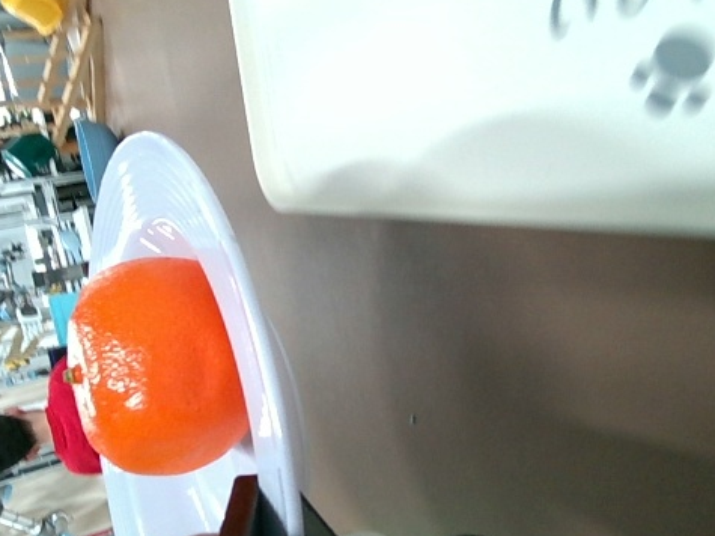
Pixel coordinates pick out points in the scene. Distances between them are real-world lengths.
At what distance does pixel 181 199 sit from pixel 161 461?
0.268 feet

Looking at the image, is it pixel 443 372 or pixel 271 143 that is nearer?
pixel 443 372

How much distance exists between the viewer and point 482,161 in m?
0.215

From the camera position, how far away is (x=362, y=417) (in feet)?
1.151

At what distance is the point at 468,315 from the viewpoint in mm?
246

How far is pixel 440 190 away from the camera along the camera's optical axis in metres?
0.238

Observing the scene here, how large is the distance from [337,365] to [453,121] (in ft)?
0.627

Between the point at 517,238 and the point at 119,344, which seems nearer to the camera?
the point at 119,344

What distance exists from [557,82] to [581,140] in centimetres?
2.0

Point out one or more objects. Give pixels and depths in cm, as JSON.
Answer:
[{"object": "orange", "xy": [158, 368], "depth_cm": 16.6}]

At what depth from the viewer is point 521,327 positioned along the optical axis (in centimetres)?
22.1

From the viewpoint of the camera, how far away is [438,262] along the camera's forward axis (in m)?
0.257

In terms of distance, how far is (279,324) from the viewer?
44.5 cm

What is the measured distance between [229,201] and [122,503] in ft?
0.916

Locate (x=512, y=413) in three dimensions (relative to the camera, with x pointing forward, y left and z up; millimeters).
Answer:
(234, -61, -58)

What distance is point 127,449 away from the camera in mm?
170

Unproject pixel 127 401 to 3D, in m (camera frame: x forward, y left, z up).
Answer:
(0.165, 0.068, -0.039)

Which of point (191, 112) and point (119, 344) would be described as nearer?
point (119, 344)
